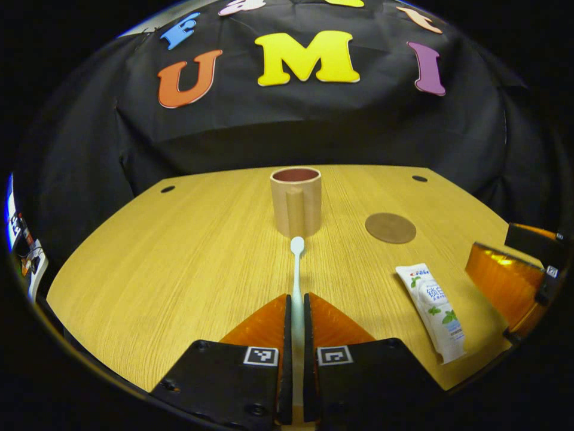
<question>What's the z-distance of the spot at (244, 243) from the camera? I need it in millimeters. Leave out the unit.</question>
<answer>269</answer>
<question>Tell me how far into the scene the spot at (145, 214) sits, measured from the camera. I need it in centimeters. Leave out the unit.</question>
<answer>38.5</answer>
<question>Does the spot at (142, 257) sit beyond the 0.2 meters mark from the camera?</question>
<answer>Yes.</answer>
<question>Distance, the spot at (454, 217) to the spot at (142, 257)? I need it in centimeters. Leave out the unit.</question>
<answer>58.2</answer>
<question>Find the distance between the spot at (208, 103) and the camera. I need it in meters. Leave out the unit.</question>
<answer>0.506</answer>
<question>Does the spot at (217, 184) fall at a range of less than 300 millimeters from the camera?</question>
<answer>No.</answer>
